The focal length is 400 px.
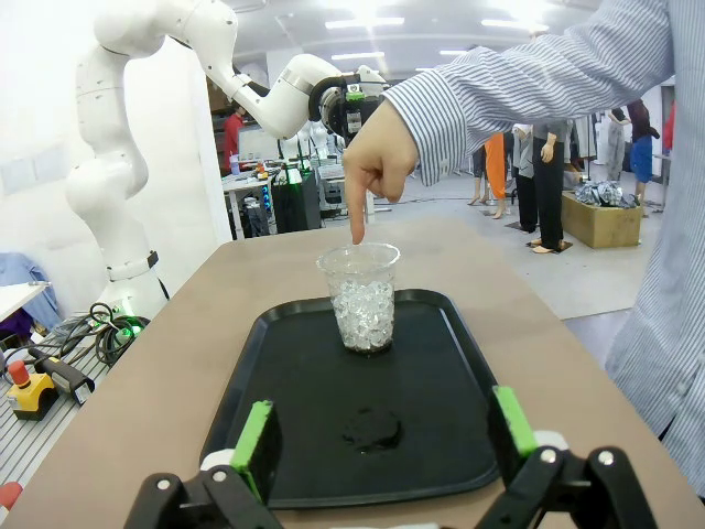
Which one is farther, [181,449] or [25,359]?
[25,359]

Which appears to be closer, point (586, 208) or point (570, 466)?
point (570, 466)

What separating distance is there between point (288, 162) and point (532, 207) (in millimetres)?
2399

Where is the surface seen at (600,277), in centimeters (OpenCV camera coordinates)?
(192.9, -0.1, 262.0)

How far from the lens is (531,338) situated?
392 millimetres

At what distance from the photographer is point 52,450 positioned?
30.6cm

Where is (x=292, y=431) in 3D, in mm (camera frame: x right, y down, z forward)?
(-45, 130, 322)

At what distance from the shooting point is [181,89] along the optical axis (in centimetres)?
163.5

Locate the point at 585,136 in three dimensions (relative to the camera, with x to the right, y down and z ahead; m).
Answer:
(2.746, -1.617, 3.840)

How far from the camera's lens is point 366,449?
29.4 centimetres

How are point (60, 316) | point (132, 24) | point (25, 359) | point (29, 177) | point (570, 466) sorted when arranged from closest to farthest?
point (570, 466), point (132, 24), point (25, 359), point (29, 177), point (60, 316)

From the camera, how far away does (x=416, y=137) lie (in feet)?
1.14

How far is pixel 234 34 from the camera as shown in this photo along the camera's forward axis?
2.229ft

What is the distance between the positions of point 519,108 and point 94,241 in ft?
7.62

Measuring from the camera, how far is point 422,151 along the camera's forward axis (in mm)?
354

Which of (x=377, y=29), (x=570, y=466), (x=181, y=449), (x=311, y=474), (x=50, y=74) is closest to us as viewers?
(x=570, y=466)

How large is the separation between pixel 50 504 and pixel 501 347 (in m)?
0.47

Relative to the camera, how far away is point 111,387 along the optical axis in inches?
16.46

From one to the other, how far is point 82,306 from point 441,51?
5296 mm

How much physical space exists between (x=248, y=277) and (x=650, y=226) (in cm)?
444.8

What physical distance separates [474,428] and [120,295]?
77.1 cm

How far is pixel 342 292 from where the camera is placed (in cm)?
39.1

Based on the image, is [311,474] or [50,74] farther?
[50,74]
